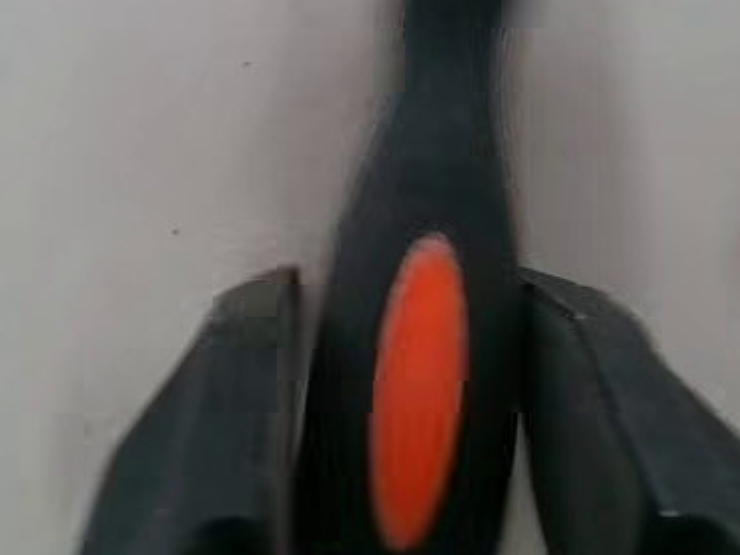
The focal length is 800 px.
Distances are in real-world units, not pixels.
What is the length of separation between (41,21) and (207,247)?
0.04m

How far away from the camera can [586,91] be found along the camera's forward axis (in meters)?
0.11

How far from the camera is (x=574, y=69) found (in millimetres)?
113

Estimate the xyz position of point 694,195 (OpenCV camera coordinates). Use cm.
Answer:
(4.5, -1.2, 11.2)

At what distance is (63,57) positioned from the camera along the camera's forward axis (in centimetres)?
11.0

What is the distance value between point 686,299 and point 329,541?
0.06m

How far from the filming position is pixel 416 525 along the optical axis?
8.3 centimetres

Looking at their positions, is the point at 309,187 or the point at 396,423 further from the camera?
the point at 309,187

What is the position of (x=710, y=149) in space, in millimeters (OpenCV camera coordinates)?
(48, -18, 113)

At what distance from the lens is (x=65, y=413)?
103mm

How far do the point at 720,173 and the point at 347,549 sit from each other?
0.240 ft

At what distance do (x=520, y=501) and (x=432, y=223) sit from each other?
43 mm

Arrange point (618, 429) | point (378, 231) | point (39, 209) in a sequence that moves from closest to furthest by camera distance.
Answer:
1. point (618, 429)
2. point (378, 231)
3. point (39, 209)

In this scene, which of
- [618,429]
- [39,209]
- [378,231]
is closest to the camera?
[618,429]

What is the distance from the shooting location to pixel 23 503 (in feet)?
0.33

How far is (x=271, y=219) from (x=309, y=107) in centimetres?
1.7

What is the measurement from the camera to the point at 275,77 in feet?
0.36

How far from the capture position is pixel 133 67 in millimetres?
110

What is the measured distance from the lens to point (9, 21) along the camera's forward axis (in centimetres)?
11.1

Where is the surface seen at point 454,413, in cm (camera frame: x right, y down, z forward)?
(0.9, 1.4, 8.3)

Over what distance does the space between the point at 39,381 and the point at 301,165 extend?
0.150 feet

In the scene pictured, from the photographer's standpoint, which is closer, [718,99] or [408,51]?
[408,51]

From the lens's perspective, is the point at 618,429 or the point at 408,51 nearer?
the point at 618,429
